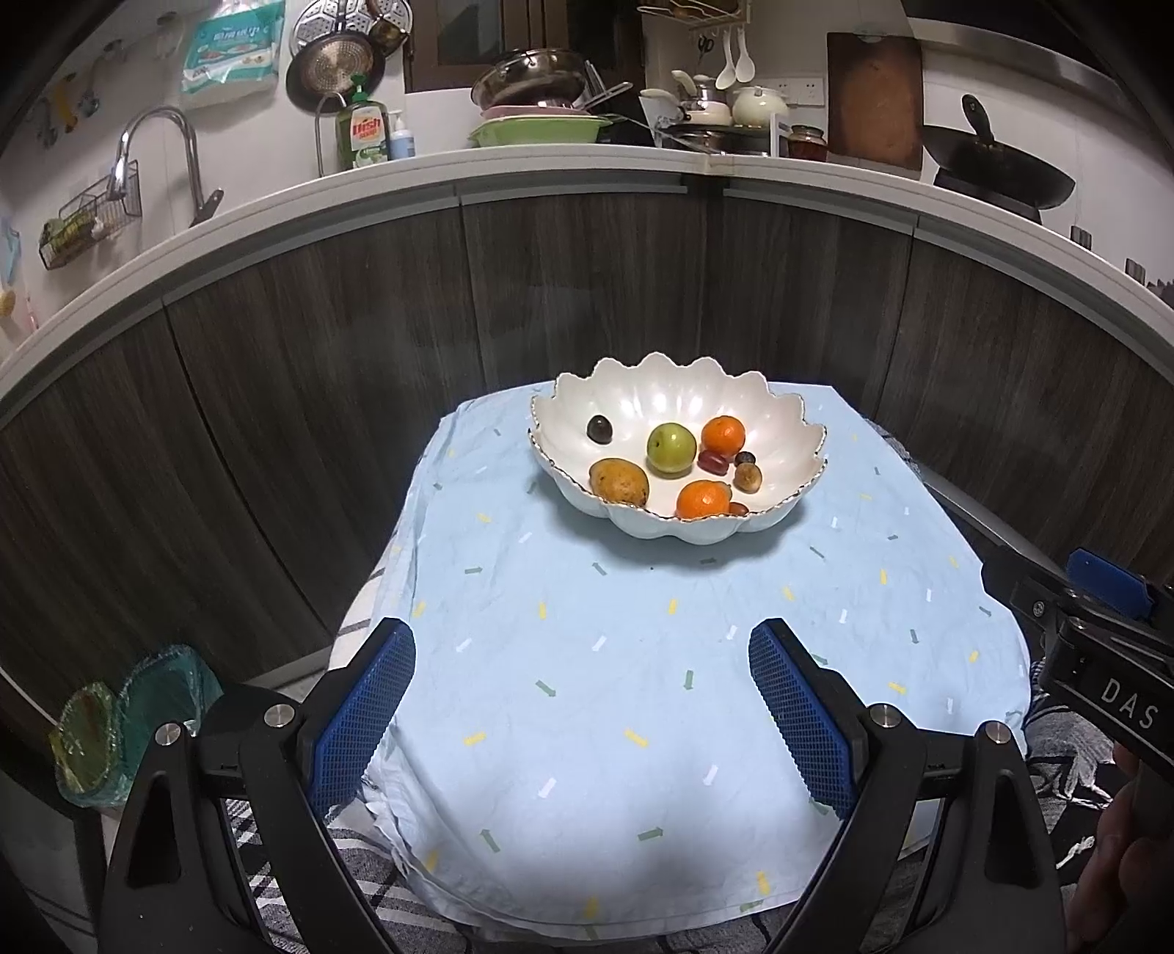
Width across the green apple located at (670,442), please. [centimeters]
About 4.6 centimeters
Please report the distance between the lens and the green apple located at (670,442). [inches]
About 16.2 inches
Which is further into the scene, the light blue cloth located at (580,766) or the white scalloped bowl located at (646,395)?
The white scalloped bowl
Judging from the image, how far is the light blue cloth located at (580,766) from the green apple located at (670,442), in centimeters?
About 28.8 centimeters
